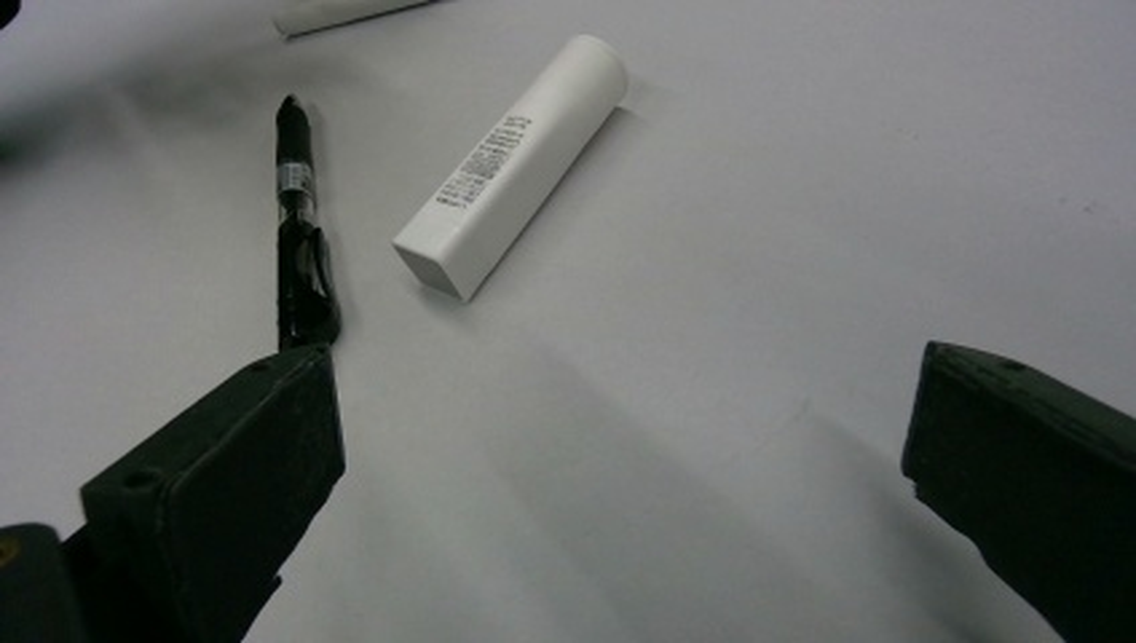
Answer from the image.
When the black pen @ 306,304 is dragged toward the photo's centre, which side of it leads, right or left?
Right.
Compared with the spot now at the image centre, does the black pen @ 306,304 slip out of the picture later or earlier when the camera turns left?
Later.
